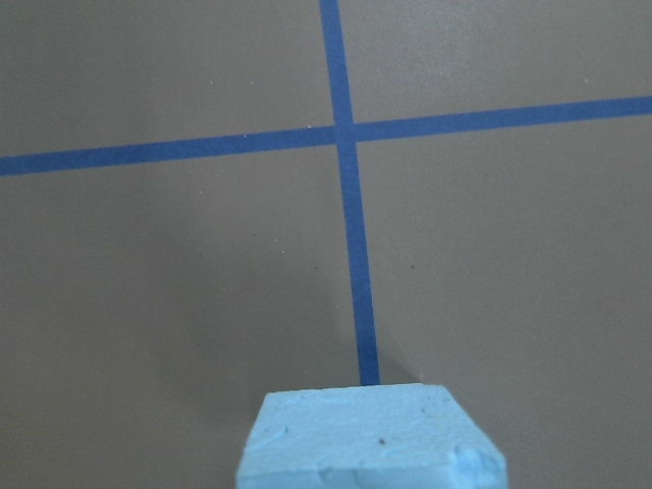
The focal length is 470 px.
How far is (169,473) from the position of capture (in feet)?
0.752

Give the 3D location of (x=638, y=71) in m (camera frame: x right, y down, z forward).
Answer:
(0.165, -0.092, 0.248)

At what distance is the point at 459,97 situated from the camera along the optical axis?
245mm

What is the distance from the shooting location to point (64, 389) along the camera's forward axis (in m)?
0.231

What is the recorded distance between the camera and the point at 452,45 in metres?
0.247

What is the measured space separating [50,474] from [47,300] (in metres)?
0.084

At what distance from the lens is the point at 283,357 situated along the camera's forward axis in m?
0.234

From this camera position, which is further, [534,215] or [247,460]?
[534,215]

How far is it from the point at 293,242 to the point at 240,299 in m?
0.038

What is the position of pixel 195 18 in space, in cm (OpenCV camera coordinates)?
(-6.8, -11.9, 24.6)

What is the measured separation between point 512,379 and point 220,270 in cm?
15.6

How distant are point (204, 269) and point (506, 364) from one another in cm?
15.8

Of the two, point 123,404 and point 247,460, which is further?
point 123,404

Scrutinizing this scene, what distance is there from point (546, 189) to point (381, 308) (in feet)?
0.343

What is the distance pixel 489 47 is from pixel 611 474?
0.736 ft

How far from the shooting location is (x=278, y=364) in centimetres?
23.4

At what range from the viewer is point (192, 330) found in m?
0.235

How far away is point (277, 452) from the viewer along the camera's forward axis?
136 millimetres

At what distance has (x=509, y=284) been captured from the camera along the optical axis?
239mm

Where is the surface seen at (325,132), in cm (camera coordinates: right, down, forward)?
(0.0, -5.8, 24.3)
